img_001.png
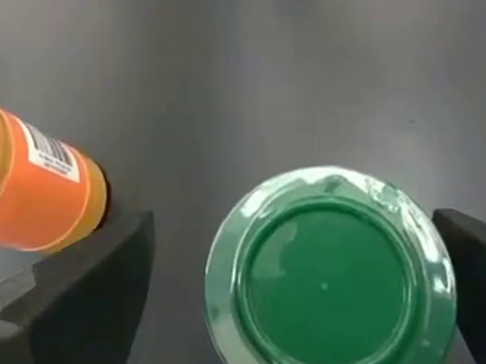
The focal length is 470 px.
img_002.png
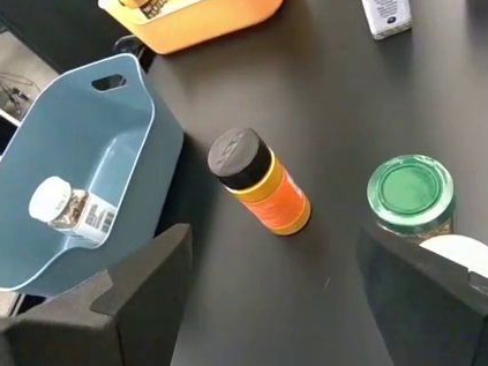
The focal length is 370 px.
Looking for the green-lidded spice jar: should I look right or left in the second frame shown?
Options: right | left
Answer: right
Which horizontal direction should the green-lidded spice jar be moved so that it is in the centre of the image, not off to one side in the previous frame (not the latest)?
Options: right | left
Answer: left
